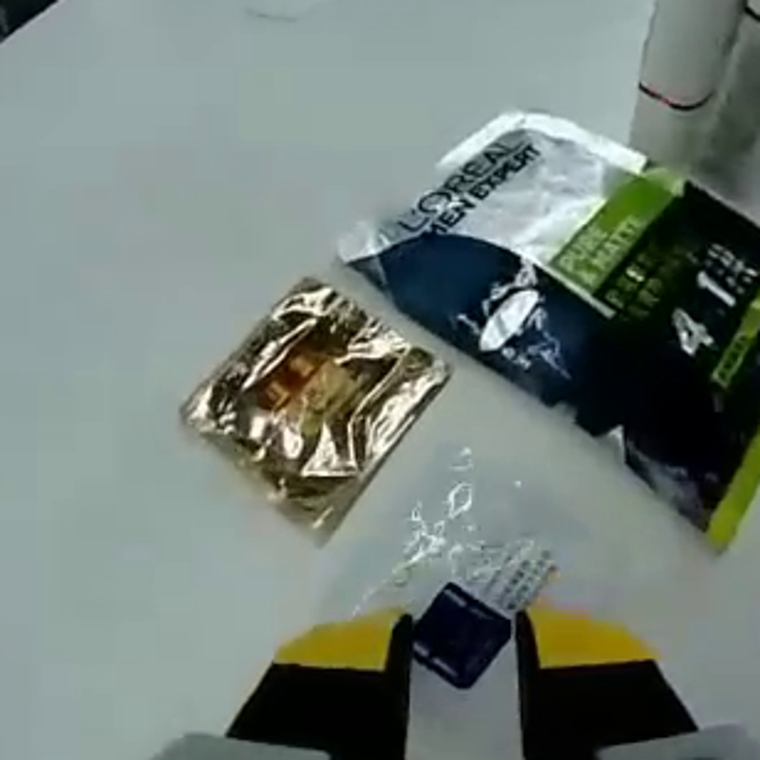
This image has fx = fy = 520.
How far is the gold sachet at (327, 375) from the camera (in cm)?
16.3
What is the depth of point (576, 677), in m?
0.080
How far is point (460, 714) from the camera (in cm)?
11.3
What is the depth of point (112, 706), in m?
0.108
